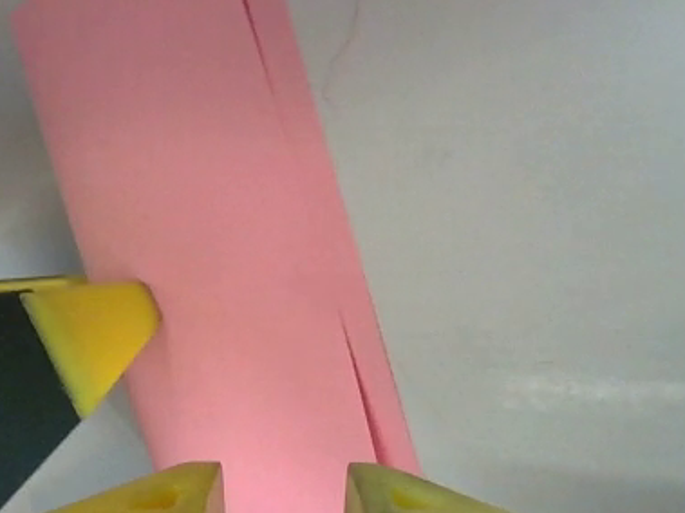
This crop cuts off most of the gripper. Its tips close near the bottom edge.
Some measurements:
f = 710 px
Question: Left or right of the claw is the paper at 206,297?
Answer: Left.

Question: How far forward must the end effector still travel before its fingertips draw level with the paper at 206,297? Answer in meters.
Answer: 0.121 meters.

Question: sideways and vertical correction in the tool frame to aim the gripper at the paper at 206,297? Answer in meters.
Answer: Left: 0.024 meters and down: 0.042 meters.

